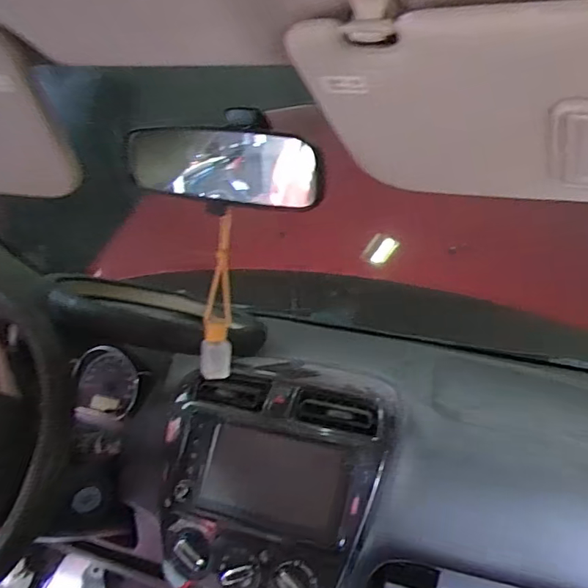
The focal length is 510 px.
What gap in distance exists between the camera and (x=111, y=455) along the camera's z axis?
657 millimetres

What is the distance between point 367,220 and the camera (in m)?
1.394

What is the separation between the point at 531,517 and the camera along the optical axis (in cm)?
61.7

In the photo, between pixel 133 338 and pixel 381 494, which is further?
pixel 133 338

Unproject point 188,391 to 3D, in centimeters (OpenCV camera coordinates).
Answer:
(-14.1, 13.0, 68.9)

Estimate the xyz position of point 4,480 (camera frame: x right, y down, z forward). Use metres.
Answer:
(-0.324, 0.208, 0.575)

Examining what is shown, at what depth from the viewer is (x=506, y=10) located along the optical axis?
10.47 inches

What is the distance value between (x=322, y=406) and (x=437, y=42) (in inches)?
17.81

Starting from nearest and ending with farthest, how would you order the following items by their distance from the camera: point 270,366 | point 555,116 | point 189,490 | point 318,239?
point 555,116 < point 189,490 < point 270,366 < point 318,239

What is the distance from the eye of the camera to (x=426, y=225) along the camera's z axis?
4.399ft

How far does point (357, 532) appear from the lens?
22.17 inches

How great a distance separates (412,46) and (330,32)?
48 millimetres

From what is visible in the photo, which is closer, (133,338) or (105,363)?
(133,338)

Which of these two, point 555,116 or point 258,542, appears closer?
point 555,116

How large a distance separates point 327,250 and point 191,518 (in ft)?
2.832

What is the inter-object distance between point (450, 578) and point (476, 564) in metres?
0.036

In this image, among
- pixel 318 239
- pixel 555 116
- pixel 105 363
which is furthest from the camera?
pixel 318 239

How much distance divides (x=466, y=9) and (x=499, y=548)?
0.599 metres

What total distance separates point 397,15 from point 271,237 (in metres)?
0.869

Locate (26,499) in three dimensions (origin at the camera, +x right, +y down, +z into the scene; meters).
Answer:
(-0.302, 0.232, 0.580)

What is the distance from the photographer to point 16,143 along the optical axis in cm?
55.4

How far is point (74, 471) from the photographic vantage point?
616mm

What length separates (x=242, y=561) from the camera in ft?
1.962
